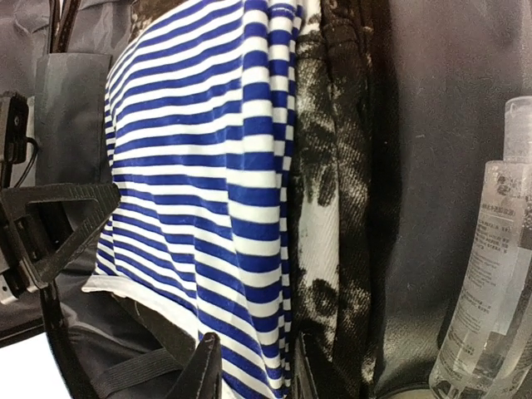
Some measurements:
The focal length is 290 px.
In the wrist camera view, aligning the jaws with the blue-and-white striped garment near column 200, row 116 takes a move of 24 mm left and 68 mm up.
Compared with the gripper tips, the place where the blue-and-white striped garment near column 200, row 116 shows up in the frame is higher.
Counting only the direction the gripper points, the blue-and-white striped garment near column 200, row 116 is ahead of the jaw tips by 59 mm.
